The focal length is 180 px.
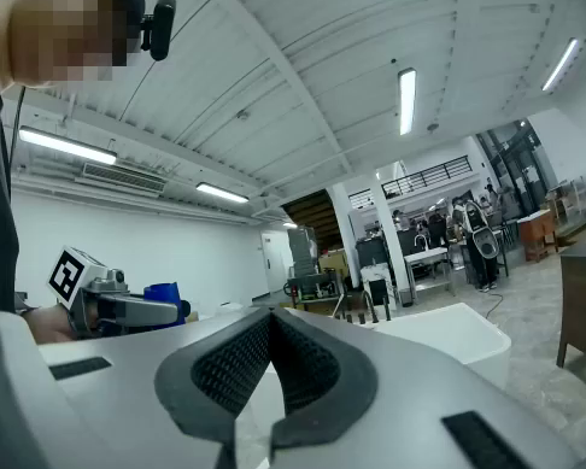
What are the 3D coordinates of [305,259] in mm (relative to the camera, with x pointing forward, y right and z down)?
(4315, 303, 599)

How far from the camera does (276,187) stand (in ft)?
13.515

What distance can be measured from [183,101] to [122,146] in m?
1.145

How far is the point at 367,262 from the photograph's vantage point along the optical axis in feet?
12.324

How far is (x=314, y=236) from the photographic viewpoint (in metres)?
4.637

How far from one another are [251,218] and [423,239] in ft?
13.808

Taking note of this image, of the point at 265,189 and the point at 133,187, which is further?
the point at 265,189

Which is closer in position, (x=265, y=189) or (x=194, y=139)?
(x=194, y=139)

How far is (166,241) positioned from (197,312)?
64.29 inches

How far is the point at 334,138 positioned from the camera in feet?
7.911

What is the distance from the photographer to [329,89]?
1734mm

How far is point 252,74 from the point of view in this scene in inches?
53.26

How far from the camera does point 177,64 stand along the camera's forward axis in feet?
3.302

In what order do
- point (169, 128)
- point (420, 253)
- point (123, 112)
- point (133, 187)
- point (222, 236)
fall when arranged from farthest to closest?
point (222, 236)
point (420, 253)
point (133, 187)
point (169, 128)
point (123, 112)

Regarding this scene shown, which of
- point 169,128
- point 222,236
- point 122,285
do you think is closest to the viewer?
point 122,285

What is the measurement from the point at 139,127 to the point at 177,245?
2540 millimetres

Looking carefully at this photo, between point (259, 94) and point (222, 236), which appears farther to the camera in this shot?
point (222, 236)

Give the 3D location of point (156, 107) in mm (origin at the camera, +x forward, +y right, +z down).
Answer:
(1346, -1423, -1338)

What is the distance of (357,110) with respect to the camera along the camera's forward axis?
2.147 meters

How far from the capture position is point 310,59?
1319mm

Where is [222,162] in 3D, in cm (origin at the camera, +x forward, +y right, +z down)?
(269.2, -114.0, -118.3)

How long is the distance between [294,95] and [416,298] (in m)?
3.611

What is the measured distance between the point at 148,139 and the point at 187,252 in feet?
8.477
